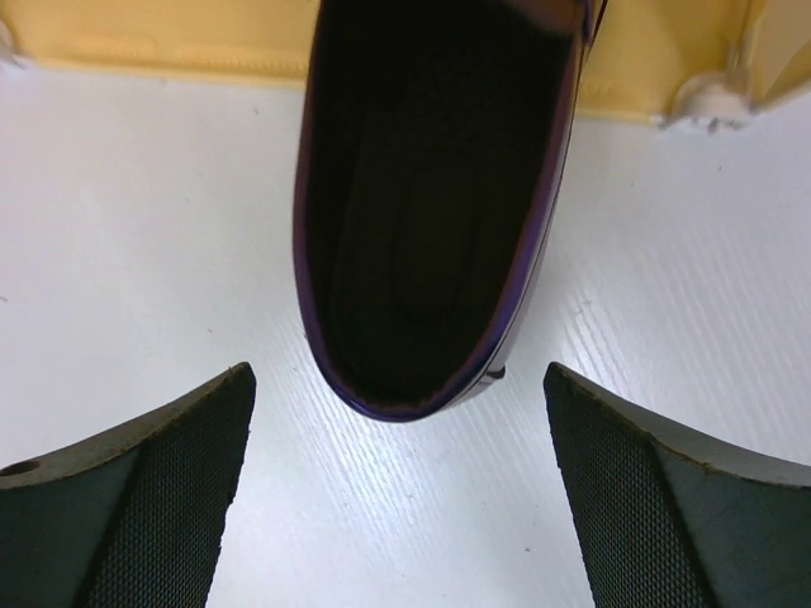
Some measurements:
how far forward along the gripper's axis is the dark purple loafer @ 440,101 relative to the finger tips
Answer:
The dark purple loafer @ 440,101: 0.109 metres.
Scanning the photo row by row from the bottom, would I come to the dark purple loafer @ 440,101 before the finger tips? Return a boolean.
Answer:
False.
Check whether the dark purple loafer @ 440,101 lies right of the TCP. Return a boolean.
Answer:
true
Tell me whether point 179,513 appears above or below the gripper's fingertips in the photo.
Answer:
In the photo, point 179,513 is below the gripper's fingertips.
